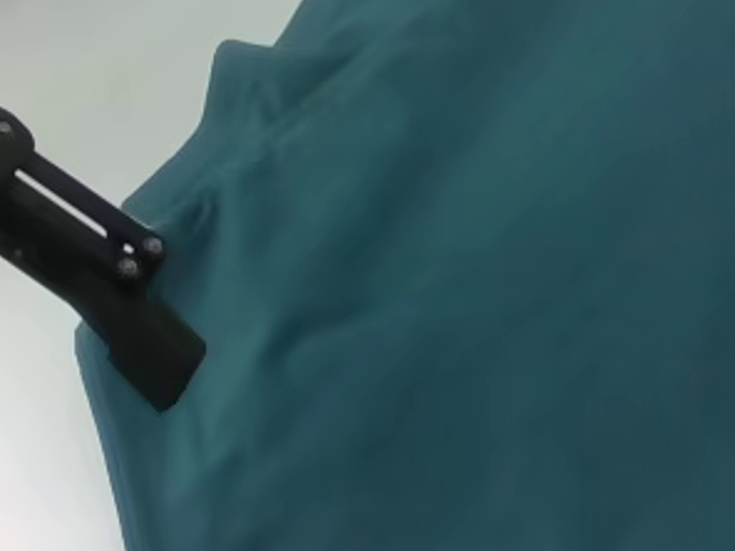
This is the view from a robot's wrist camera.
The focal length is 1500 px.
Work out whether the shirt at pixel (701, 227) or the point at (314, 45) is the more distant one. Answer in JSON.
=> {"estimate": "point at (314, 45)"}
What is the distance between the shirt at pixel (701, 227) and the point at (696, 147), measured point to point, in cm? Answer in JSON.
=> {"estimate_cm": 3.0}
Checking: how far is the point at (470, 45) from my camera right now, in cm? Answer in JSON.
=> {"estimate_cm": 48.1}
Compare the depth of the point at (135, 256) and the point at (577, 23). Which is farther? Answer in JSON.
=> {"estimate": "point at (577, 23)"}
